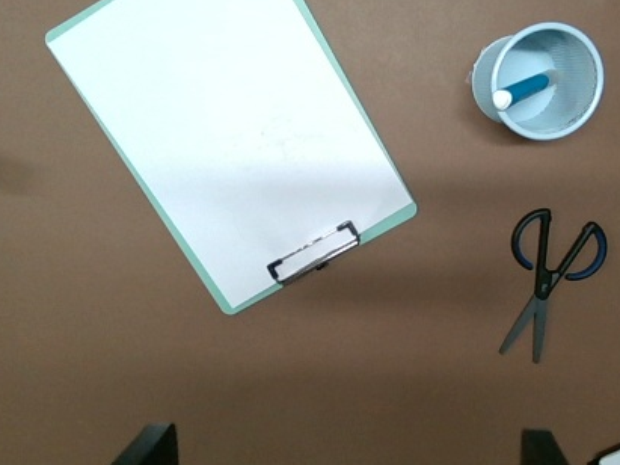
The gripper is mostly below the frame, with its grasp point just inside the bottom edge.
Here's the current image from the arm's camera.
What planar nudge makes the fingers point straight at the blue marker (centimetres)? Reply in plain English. Jog 9.9 centimeters to the right and 12.8 centimeters up.
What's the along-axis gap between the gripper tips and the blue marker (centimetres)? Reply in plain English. 29.0 centimeters more.
